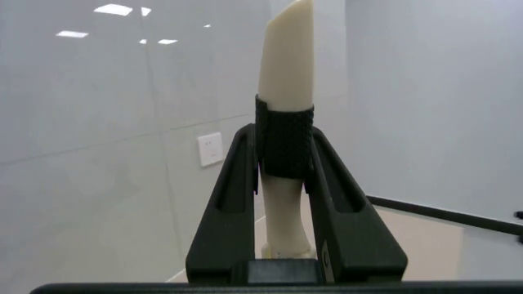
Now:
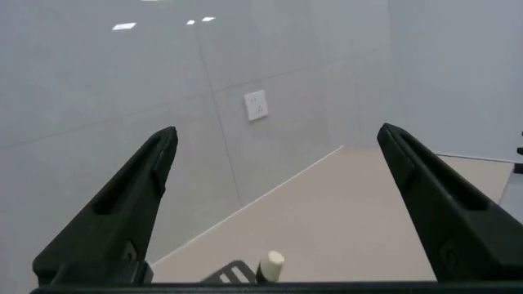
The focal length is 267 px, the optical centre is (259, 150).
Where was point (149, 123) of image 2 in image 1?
[75, 165]
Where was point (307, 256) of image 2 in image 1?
out of view
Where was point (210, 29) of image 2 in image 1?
[166, 55]
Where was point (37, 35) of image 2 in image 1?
out of view
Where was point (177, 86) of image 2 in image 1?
[119, 121]
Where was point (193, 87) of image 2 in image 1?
[140, 123]
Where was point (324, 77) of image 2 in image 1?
hidden
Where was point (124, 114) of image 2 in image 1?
[37, 153]
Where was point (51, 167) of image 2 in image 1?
out of view
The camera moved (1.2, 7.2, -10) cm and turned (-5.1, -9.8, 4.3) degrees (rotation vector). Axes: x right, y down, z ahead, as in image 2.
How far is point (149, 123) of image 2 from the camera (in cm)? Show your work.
Match in image 1: (75, 165)
Lens distortion: small
Without the rotation = (75, 165) rotated by (5.1, 9.8, -4.3) degrees = (137, 152)
Disparity in y = 152 - 123 = 29 px
Pixels from centre = 152 - 150 = 2 px
Depth = (focal length * move down - pixels from centre * move ahead) / disparity = (267 * 7.2 - 2 * (-10)) / 29 = (1922.4 - (-20)) / 29 = 1942.4 / 29 = 67.0 cm
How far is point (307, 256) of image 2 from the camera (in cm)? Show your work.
Match in image 1: out of view, so can't triangulate
Estimated depth ~ 62.7 cm
